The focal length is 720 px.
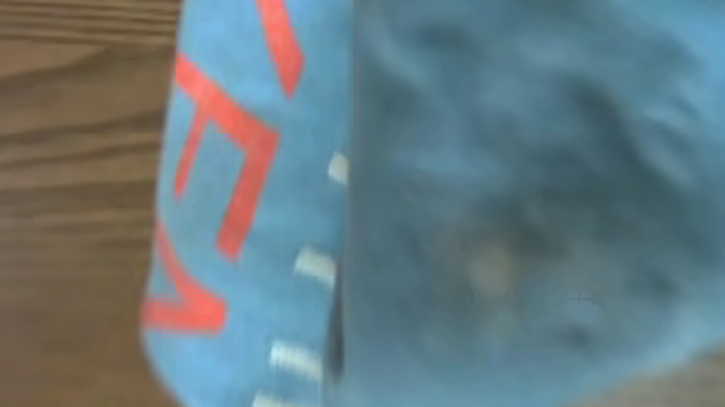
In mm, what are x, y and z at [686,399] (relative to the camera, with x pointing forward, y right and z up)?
(208, 99, -60)

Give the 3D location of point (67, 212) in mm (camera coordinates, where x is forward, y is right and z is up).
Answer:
(254, -97, -3)

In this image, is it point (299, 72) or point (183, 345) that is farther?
point (183, 345)

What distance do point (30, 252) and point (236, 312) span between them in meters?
0.137

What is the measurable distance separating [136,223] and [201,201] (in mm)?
91

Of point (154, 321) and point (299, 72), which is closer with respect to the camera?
point (299, 72)

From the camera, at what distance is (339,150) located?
0.486ft

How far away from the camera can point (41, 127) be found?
0.243m

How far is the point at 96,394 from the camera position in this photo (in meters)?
0.289

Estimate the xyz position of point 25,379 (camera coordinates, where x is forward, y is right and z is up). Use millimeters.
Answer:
(298, -131, -70)

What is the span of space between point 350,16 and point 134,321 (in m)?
0.165

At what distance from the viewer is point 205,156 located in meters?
0.163

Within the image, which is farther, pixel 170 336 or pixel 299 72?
pixel 170 336

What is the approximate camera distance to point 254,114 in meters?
0.155

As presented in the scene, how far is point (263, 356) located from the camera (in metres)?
0.164

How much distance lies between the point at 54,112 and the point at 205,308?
4.17 inches

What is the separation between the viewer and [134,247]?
0.825 feet

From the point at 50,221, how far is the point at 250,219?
0.425 ft

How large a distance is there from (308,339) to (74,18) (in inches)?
4.94

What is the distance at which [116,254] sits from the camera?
256 millimetres

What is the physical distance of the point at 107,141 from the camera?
23.7cm
